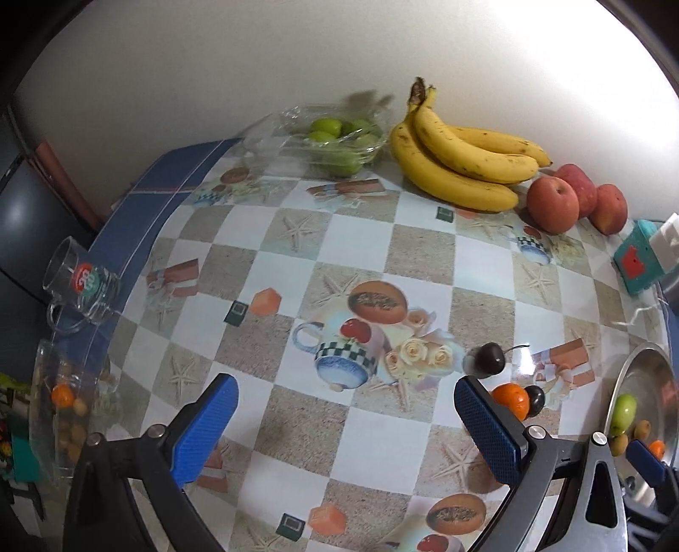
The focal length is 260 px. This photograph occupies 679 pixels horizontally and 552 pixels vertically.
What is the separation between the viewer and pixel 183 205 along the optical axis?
1.063ft

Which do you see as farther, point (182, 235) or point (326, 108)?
point (326, 108)

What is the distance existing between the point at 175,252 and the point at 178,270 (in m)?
0.033

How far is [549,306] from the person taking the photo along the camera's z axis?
0.682ft

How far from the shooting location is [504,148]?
0.780 ft

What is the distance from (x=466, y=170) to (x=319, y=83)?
26.7 centimetres

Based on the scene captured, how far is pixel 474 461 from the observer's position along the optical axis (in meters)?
0.162

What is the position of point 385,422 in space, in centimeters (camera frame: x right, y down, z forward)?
(3.3, 9.7, 18.7)

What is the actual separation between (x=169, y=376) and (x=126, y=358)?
86 millimetres

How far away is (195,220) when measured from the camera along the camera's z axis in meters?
0.301

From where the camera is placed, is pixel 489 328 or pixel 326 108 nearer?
pixel 489 328

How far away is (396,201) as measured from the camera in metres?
0.282

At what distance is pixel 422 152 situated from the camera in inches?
10.24

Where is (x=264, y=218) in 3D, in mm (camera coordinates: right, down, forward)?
(-93, -94, 288)

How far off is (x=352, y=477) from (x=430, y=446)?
6.5 cm

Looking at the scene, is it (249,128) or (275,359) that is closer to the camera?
(275,359)

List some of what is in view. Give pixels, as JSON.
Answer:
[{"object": "clear tray", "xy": [340, 140]}]

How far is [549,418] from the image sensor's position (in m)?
0.164
